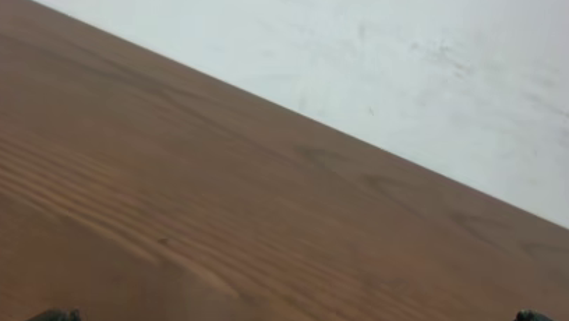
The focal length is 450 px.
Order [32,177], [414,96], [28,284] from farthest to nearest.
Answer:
[414,96], [32,177], [28,284]

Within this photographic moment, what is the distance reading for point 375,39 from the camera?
0.56m

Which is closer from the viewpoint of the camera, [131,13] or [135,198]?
[135,198]

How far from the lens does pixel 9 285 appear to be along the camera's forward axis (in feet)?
0.86

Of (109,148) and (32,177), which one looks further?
(109,148)

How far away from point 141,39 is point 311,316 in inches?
17.92

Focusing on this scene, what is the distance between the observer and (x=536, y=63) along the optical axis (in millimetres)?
538

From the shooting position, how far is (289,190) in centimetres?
45.3

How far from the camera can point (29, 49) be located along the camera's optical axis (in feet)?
1.67

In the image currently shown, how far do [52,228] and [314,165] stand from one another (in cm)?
28.4

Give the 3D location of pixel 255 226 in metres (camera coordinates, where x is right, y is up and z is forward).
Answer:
(-0.024, -0.057, 0.387)

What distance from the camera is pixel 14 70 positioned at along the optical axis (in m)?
0.46

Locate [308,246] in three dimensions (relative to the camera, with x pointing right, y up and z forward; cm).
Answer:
(2.1, -7.5, 39.0)

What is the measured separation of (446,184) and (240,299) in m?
0.38

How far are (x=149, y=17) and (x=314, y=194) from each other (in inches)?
13.16

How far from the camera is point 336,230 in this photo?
1.394ft

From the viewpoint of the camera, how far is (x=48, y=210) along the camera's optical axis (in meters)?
0.32

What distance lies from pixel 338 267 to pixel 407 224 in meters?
0.14

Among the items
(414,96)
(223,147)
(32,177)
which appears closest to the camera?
(32,177)

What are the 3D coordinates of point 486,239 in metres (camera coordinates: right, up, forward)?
(0.233, -0.091, 0.513)

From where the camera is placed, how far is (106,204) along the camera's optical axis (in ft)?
1.14

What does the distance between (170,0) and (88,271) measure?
40.7 cm

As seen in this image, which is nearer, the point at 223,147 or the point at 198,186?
the point at 198,186
